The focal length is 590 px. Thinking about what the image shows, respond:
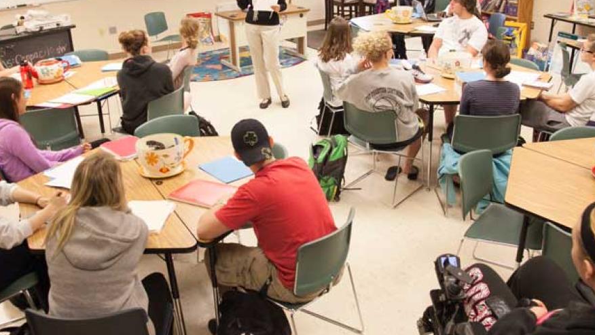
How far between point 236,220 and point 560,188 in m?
1.58

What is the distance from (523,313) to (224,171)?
5.61 ft

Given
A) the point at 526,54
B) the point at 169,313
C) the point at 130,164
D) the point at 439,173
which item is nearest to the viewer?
the point at 169,313

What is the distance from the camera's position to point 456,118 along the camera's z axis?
12.8ft

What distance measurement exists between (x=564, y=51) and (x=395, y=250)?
3.19 metres

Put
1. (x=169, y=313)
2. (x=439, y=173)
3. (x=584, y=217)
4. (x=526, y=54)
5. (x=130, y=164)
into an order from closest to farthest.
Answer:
1. (x=584, y=217)
2. (x=169, y=313)
3. (x=130, y=164)
4. (x=439, y=173)
5. (x=526, y=54)

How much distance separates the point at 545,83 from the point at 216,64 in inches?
191

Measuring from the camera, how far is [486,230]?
3.19m

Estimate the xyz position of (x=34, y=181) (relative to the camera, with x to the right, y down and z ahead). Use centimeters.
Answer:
(-137, 7, 314)

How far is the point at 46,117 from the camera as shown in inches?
165

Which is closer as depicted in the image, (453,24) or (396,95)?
(396,95)

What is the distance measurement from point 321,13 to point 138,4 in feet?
10.7

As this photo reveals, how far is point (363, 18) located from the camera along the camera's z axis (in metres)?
6.80

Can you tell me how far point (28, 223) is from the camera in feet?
8.72

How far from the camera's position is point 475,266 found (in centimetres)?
243

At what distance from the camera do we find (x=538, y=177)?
9.78 ft

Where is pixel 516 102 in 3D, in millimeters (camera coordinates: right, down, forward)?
(1495, -445, 3991)

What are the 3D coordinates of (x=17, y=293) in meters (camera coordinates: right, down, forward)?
(-1.32, 0.59, 2.86)

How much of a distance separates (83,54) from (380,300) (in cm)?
393

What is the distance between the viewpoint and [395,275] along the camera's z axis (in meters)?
3.64

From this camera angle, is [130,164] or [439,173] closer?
[130,164]

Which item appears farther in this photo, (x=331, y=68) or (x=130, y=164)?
(x=331, y=68)

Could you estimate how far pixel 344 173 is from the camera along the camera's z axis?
185 inches
